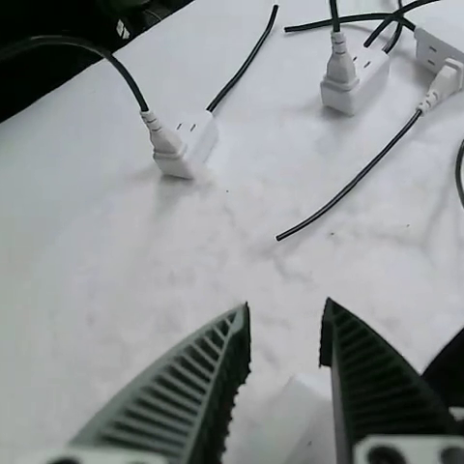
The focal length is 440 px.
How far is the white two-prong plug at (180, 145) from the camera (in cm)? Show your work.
Physical size ≈ 3.7 cm
Endpoints: (153, 145), (214, 145)
Apparent size = 214 - 153 = 61 px
Depth = focal length * physical size / apparent size = 440 * 3.7 / 61 = 26.7 cm
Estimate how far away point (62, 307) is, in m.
0.244
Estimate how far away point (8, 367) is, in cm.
23.6
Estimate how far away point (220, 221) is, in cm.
24.5
